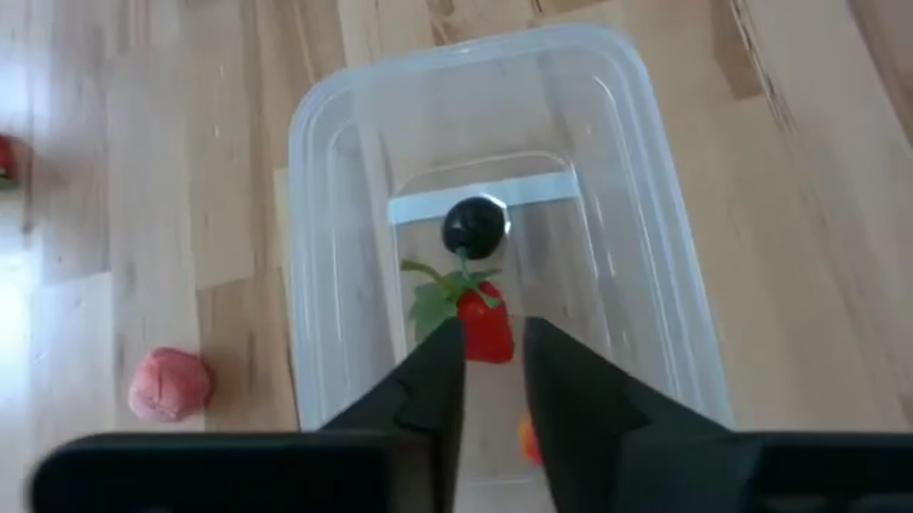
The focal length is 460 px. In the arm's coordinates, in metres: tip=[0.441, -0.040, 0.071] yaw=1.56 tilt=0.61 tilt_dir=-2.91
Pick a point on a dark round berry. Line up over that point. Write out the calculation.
Dark round berry: at (475, 225)
Going straight down, the gripper lands at: (518, 355)
Offset right in the image ≈ -0.015 m
Offset up in the image ≈ 0.049 m
Image right, in the arm's axes = (cos(yaw), sin(yaw)) = (cos(1.56), sin(1.56)) = (0.011, 1.000)
Image up, in the arm's axes = (-sin(yaw), cos(yaw)) = (-1.000, 0.011)
Move = offset right × image right + offset up × image up = -0.015 × (0.011, 1.000) + 0.049 × (-1.000, 0.011) = (-0.049, -0.014) m
Goal = tip + move = (0.441, -0.040) + (-0.049, -0.014) = (0.392, -0.054) m
Length of the move = √((-0.049)² + (-0.014)²) = 0.051 m
Lined up before the move (within 0.02 m)? 0.051 ≥ 0.02, so no
